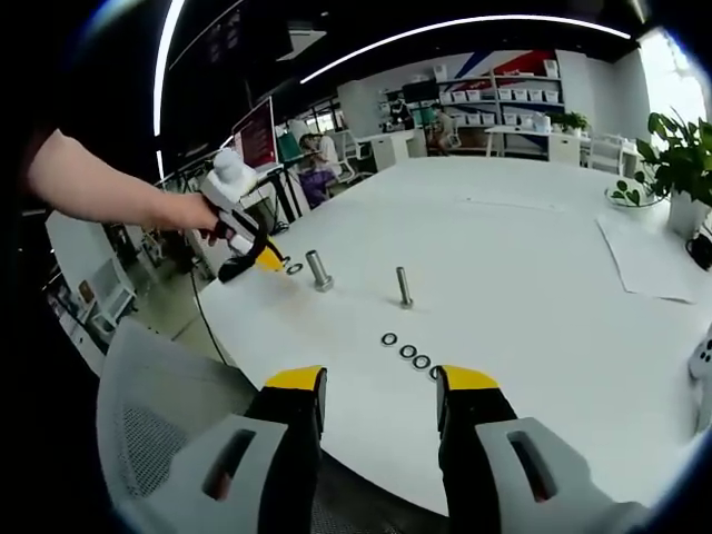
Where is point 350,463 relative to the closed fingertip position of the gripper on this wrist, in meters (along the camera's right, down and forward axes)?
(-0.031, 0.121, 0.026)

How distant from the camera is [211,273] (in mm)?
2160

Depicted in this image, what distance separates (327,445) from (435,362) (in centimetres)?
14.1

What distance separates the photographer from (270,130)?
1.996 feet

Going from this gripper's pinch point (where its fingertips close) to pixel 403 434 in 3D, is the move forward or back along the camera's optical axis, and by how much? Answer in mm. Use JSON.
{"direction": "forward", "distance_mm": 43}

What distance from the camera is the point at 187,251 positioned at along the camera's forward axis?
2.704 metres

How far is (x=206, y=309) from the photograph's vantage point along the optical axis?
1.375 feet

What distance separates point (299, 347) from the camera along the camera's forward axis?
28.7 cm

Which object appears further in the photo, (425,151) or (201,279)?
(425,151)

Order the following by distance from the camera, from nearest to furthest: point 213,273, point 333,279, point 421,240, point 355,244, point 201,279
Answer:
point 333,279 < point 421,240 < point 355,244 < point 213,273 < point 201,279

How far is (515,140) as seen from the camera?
3.707 metres

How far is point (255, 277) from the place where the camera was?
1.575 ft

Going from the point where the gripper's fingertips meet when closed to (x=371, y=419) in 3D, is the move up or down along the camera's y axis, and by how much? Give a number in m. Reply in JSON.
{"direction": "down", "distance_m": 0.092}

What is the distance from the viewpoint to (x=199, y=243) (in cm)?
169.0

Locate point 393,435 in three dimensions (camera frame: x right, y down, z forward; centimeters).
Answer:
(1.8, 15.3, 17.1)

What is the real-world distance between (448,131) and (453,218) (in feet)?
13.255

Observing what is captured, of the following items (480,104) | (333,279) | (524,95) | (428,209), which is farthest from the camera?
(480,104)

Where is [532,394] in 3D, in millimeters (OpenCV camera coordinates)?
(152, 123, 161)

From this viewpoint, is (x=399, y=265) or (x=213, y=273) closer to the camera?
(x=399, y=265)

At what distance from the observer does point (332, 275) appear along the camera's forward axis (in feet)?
1.351

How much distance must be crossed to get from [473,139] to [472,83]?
131.5 cm

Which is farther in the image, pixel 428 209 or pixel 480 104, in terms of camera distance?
pixel 480 104

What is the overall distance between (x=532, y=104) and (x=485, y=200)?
4756 mm

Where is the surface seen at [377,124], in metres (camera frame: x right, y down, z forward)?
(0.110, -3.469, 5.008)

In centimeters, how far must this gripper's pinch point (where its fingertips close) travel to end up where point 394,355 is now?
12.9

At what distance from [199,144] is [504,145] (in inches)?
276.41

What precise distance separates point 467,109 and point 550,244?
5138mm
